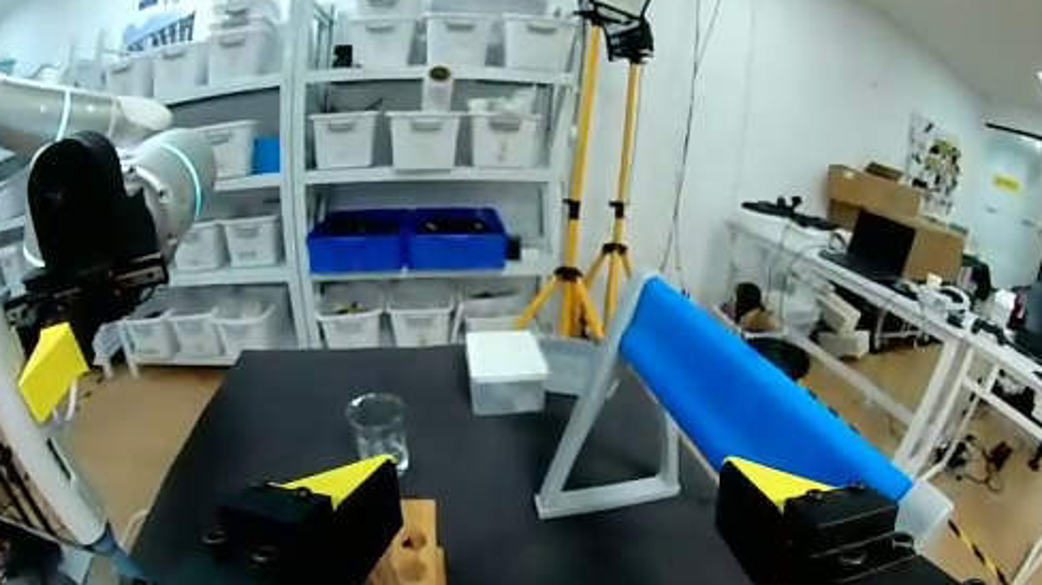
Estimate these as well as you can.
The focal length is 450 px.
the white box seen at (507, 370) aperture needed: 10.4 centimeters
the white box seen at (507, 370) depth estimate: 60.1 centimeters
